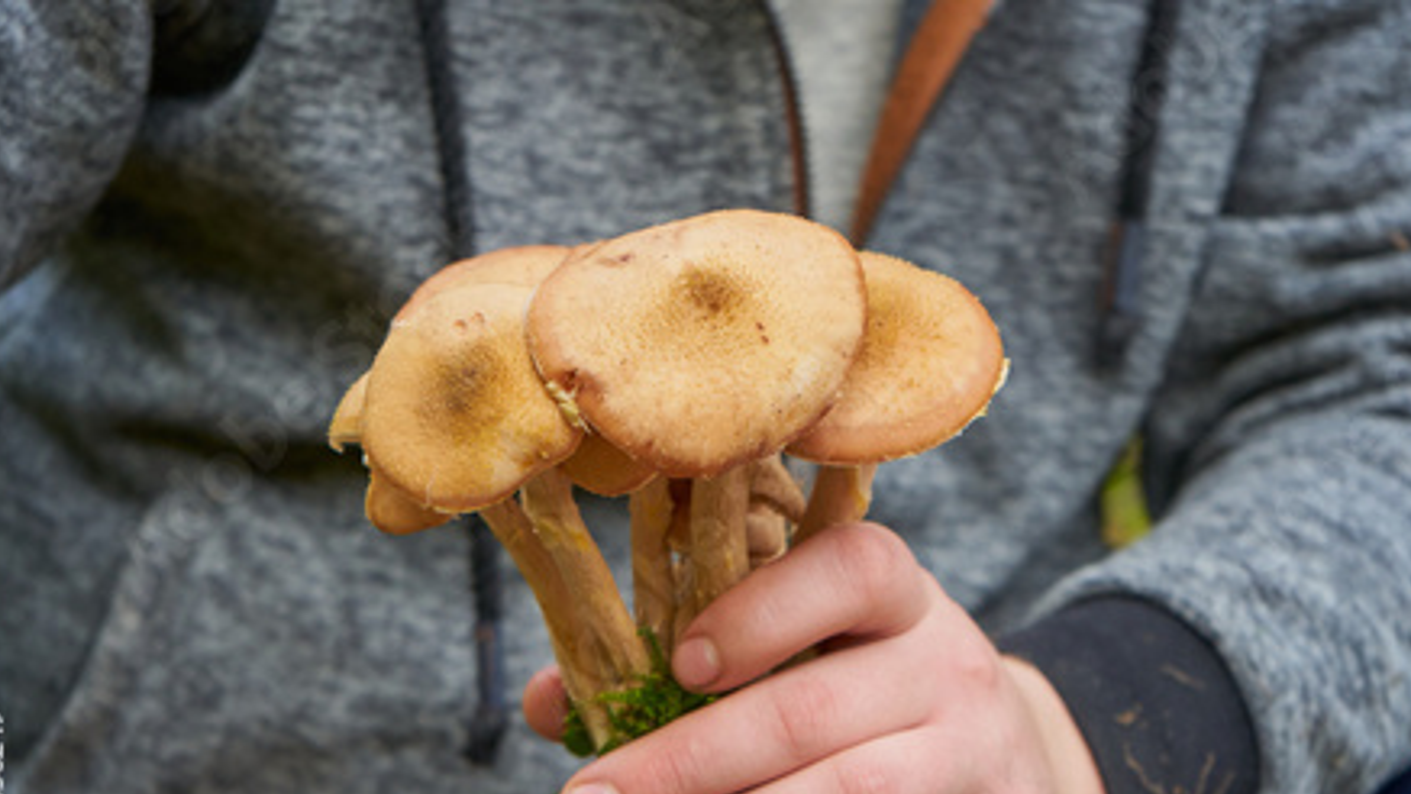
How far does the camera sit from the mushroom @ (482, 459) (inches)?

It's roughly 14.1 inches from the lens.

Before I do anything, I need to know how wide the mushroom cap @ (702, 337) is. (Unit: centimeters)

The mushroom cap @ (702, 337): about 6.1 centimeters.

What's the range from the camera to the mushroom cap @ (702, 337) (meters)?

Roughly 0.353 meters from the viewpoint.

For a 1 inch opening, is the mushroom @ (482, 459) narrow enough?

No

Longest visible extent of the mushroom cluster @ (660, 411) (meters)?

0.120 meters.

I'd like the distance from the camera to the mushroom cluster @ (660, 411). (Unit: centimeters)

I'd say 34.7 centimeters.

